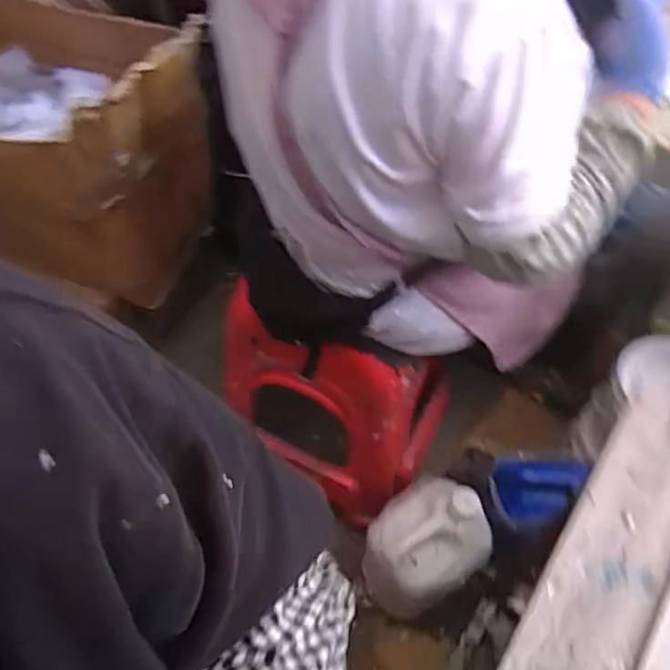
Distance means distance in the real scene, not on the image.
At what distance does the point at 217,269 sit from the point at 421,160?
1.091 metres

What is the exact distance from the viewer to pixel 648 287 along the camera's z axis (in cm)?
115.1

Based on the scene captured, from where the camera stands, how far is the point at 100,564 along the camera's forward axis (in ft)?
0.602

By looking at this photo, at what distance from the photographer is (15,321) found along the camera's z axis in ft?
0.534

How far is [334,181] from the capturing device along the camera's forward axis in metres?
0.526

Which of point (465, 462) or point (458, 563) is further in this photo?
point (465, 462)

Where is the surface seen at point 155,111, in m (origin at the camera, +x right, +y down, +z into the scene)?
(-0.300, -0.373, 1.001)

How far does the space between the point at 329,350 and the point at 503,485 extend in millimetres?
407

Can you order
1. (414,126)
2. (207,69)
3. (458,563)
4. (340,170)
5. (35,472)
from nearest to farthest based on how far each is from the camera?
(35,472) < (414,126) < (340,170) < (458,563) < (207,69)

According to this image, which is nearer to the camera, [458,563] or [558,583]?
[558,583]

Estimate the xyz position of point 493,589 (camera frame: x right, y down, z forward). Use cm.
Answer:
(28.8, 46.2, 108.9)

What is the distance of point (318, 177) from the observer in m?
0.535

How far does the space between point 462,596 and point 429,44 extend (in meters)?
0.983

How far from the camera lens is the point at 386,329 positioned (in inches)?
29.22

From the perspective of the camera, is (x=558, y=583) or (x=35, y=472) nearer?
(x=35, y=472)

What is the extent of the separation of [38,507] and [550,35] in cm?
43.3

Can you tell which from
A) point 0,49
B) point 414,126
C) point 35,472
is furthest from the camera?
point 0,49

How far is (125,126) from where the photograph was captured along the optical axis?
0.985m

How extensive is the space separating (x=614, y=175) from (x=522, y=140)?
17.7 cm

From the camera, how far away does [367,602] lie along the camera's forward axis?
1.113m

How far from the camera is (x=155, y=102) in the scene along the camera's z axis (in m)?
0.988

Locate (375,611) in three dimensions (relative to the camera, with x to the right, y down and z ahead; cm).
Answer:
(7.5, 51.0, 110.9)

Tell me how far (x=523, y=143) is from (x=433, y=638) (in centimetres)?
93.7
